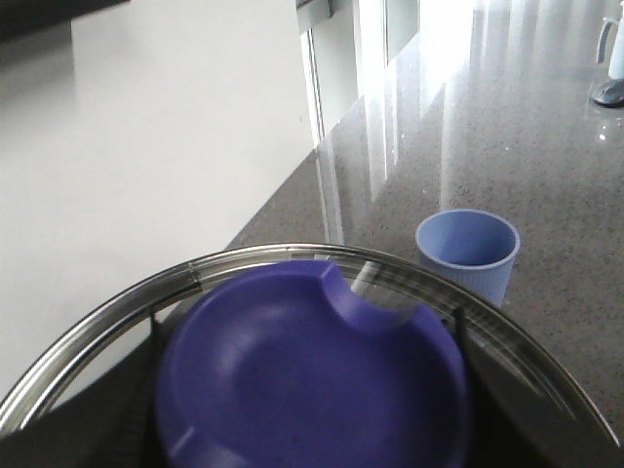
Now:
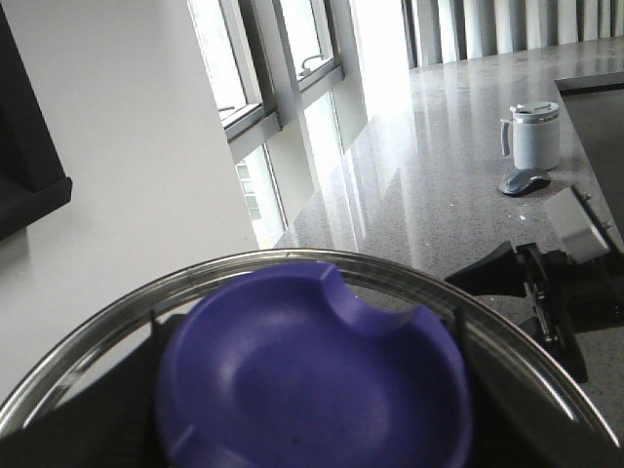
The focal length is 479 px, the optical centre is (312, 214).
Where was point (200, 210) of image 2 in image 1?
[259, 73]
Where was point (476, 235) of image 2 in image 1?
[564, 143]
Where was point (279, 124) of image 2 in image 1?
[330, 9]
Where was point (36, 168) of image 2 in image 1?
out of view
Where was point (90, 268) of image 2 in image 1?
[142, 111]
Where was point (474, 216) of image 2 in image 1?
[562, 124]
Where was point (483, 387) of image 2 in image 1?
on the gripper
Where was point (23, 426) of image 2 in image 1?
on the gripper
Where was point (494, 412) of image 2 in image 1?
on the gripper
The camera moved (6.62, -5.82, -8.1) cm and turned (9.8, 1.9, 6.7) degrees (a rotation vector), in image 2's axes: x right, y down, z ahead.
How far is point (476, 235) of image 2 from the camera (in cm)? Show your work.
In image 1: (564, 143)
Lens distortion: small
With the camera's turn undone = (564, 143) rotated by (-9.8, -1.9, -6.7) degrees = (535, 199)
Disparity in x = 535 - 476 = 59 px
Pixels from centre = 535 - 312 = 223 px
Depth = (focal length * move right - pixels from centre * move ahead) / disparity = (479 * 6.62 - 223 * (-8.1)) / 59 = (3170.98 - (-1806.3)) / 59 = 4977.28 / 59 = 84.4 cm
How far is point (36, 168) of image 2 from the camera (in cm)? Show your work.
In image 1: out of view, so can't triangulate
Depth by eye ~ 40.7 cm
